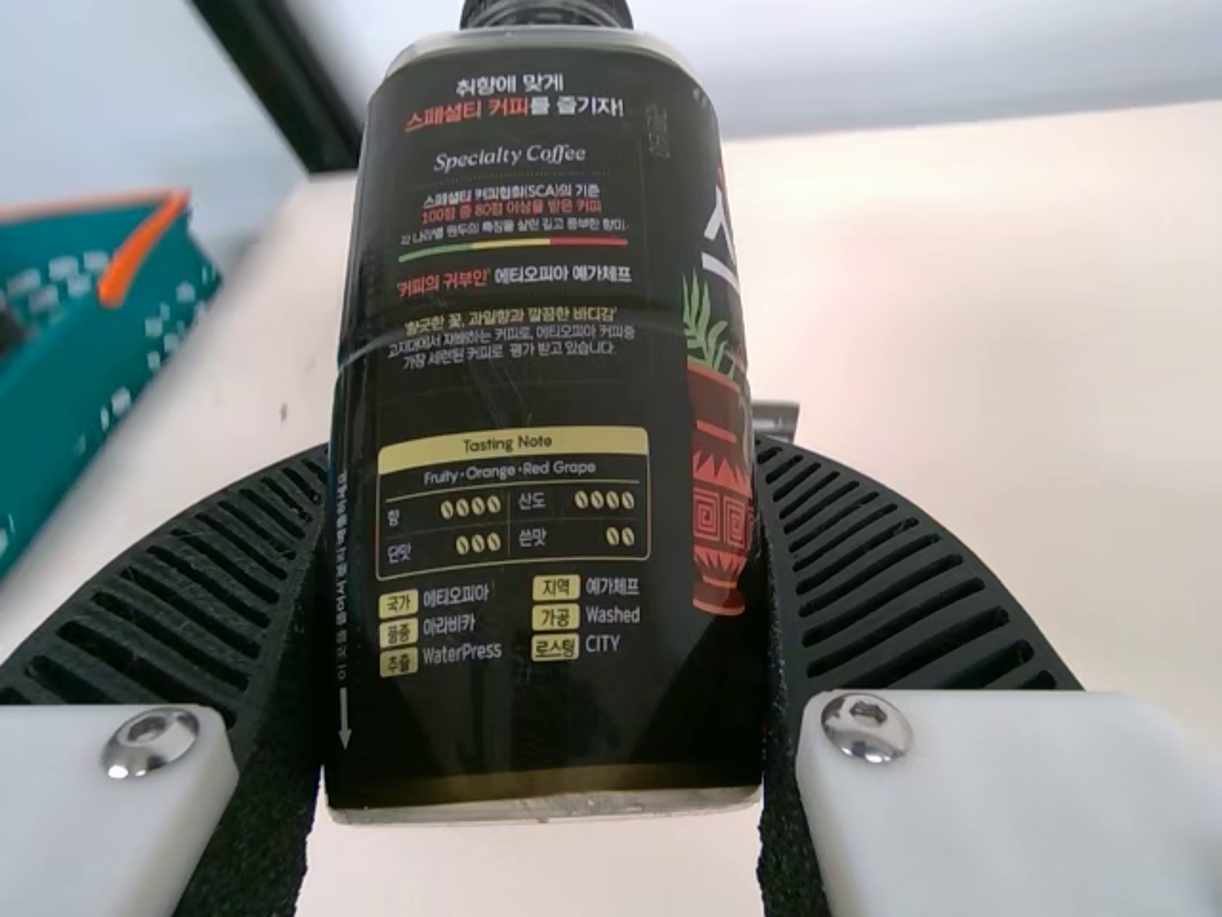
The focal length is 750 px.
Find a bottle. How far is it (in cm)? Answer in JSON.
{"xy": [545, 631], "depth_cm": 8.2}
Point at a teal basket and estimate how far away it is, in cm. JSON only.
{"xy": [107, 281], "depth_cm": 45.7}
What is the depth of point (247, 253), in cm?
55.6
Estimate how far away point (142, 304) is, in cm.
48.5
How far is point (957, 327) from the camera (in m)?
0.331
